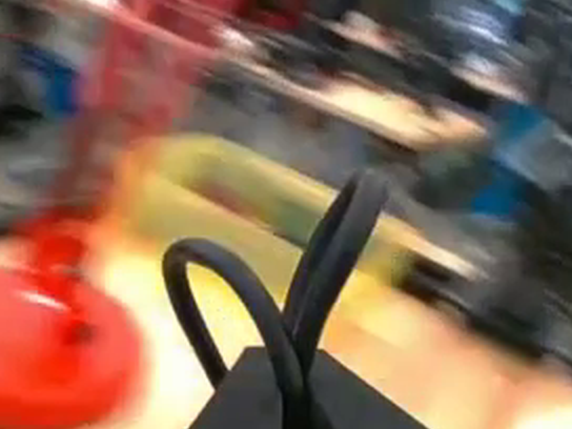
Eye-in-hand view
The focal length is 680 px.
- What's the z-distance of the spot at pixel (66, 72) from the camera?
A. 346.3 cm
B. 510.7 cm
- A
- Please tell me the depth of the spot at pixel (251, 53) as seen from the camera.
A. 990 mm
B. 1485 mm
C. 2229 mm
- C
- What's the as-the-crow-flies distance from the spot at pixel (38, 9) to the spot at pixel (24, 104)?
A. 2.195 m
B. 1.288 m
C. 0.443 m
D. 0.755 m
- C
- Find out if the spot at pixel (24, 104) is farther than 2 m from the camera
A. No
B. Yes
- B
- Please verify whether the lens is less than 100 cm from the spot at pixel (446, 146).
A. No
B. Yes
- A
